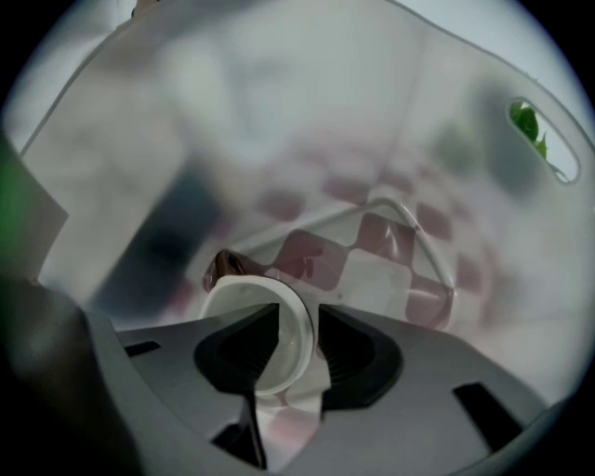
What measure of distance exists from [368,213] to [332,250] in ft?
0.27

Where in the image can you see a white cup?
[240, 295]

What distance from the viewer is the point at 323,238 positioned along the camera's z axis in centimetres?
19.1

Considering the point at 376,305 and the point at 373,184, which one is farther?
the point at 373,184

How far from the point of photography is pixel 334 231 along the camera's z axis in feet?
0.64

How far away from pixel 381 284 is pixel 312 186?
6.39 inches

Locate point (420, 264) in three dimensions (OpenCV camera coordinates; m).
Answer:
(0.169, 0.042, 0.154)

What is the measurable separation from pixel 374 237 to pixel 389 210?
0.187 ft

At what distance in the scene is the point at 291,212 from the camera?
0.20 metres

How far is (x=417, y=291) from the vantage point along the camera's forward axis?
140 millimetres

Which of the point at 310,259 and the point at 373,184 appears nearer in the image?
the point at 310,259

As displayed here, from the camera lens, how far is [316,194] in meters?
0.20

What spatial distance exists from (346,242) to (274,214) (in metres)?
0.11

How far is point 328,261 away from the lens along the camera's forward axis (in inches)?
6.96

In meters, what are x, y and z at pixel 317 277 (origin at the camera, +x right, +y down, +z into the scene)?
(0.025, 0.054, 0.170)

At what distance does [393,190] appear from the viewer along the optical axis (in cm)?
21.3

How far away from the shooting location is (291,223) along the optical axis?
7.99 inches

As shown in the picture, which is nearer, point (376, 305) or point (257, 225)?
point (376, 305)
